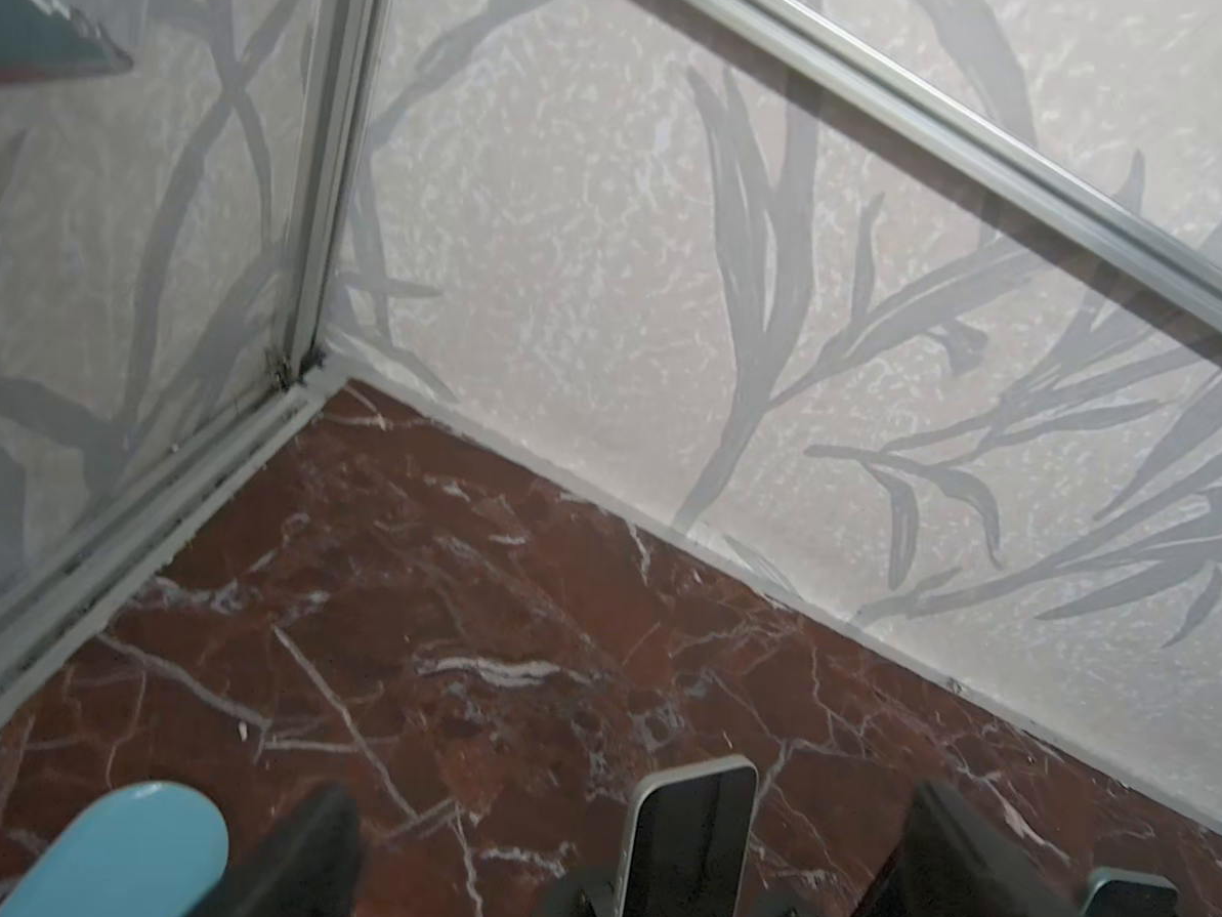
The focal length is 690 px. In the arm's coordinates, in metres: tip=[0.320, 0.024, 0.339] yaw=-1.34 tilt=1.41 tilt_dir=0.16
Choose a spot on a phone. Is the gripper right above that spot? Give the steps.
Phone: pixel (689, 879)
Going straight down, the gripper lands: below the picture
Gap right in the picture: about 0.136 m
Gap up in the picture: about 0.097 m
Picture right, in the arm's axes = (cos(yaw), sin(yaw)) = (cos(-1.34), sin(-1.34)) = (0.229, -0.973)
Picture up, in the arm's axes = (-sin(yaw), cos(yaw)) = (0.973, 0.229)
Move = gap right * picture right + gap up * picture up = 0.136 * (0.229, -0.973) + 0.097 * (0.973, 0.229) = (0.126, -0.110) m
Target = tip + move = (0.320, 0.024) + (0.126, -0.110) = (0.446, -0.086) m
Length of the move = sqrt(0.126^2 + (-0.110)^2) = 0.167 m
Lined up (within 0.02 m)? 0.167 >= 0.02, so no
